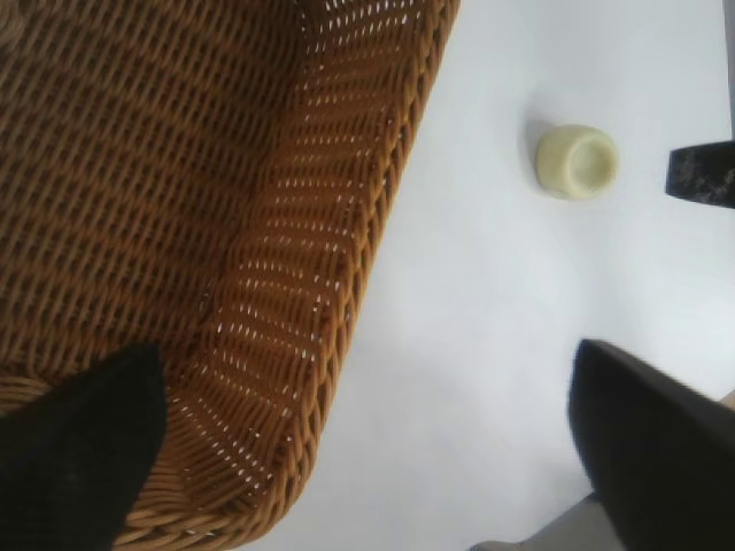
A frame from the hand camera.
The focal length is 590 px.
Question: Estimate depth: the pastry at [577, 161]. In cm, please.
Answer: 44.9

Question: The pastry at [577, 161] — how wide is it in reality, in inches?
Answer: 2.6

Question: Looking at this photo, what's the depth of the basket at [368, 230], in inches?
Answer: 9.9

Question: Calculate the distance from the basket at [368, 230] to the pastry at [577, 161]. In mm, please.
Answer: 258

